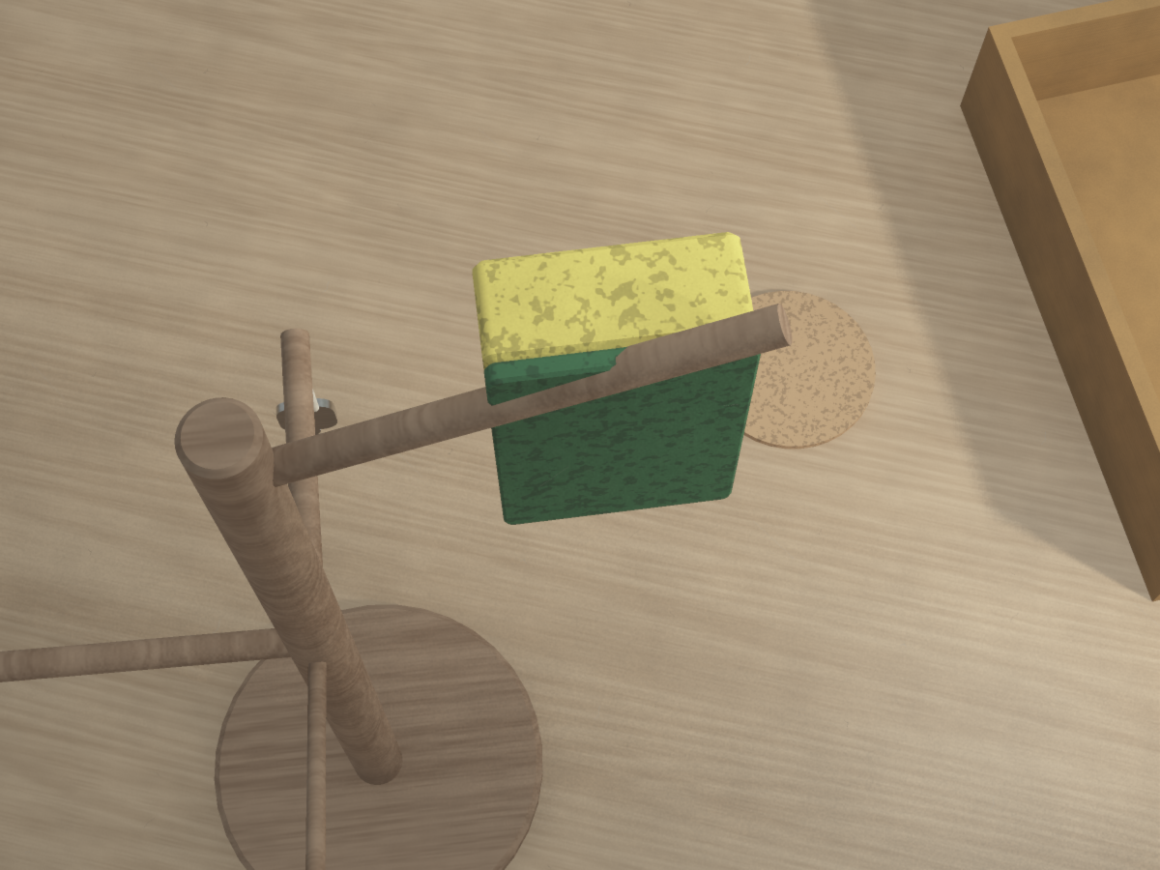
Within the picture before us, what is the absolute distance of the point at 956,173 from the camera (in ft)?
3.212

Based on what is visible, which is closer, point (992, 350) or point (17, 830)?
point (17, 830)

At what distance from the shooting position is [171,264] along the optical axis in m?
0.956

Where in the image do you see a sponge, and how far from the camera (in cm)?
(583, 337), 45.1 cm

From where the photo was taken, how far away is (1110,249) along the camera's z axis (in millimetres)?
957

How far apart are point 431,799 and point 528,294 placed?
434 millimetres

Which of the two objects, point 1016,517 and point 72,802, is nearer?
point 72,802

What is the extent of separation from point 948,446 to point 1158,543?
116 mm

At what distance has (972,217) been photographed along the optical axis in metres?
0.968

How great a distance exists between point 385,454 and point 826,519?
0.464 metres

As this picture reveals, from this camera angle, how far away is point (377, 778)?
822 millimetres

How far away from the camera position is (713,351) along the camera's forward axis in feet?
1.444

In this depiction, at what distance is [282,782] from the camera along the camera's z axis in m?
0.836

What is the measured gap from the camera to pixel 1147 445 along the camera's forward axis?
0.847 metres

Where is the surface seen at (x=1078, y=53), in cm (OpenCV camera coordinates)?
(27.0, -20.7, 95.6)

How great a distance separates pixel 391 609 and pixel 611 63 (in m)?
0.346

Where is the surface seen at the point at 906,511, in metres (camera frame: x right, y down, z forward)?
(0.167, 0.039, 0.903)

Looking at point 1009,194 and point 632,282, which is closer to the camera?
point 632,282
